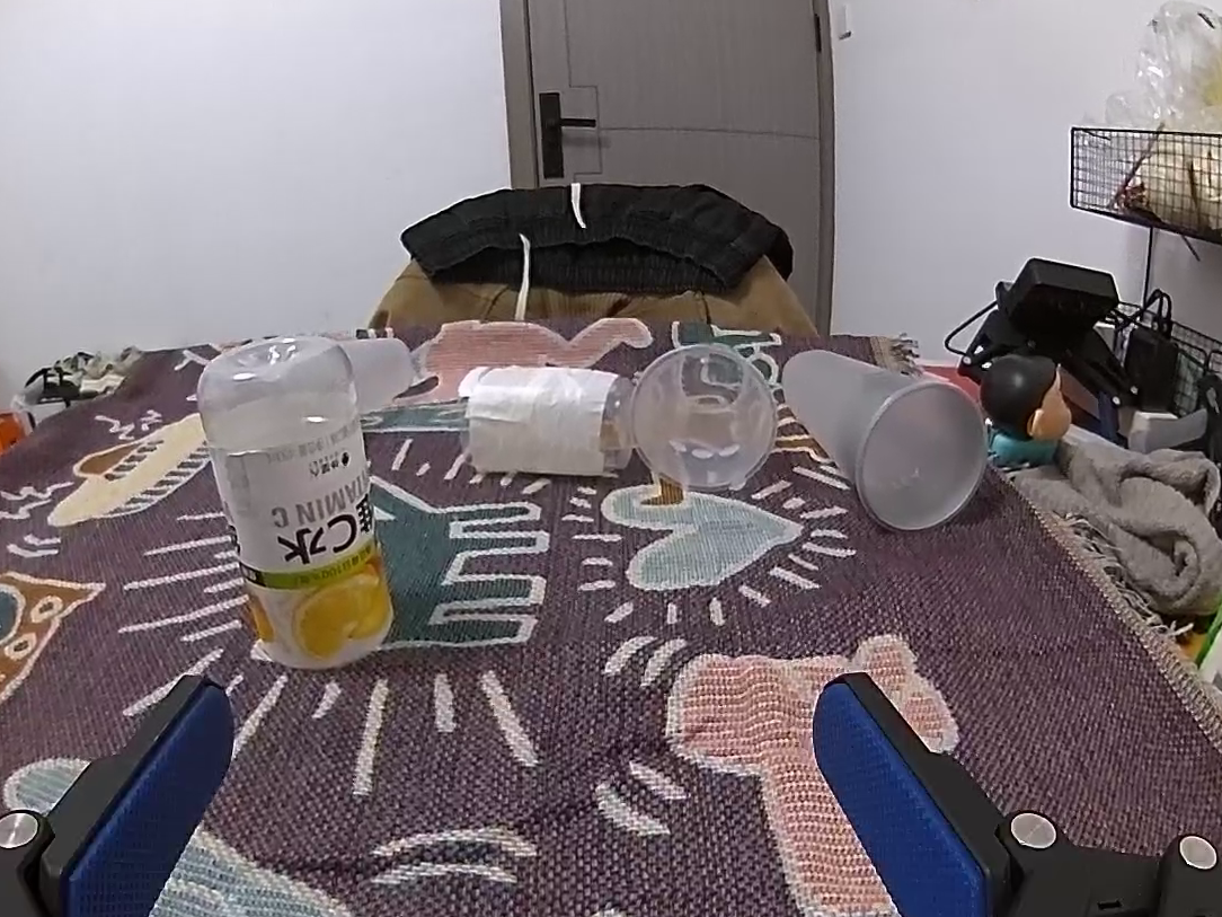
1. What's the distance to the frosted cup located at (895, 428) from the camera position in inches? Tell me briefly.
Depth: 12.9 inches.
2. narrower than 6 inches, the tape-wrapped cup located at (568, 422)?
Yes
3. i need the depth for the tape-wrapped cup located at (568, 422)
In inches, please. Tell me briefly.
It's roughly 16.1 inches from the lens.
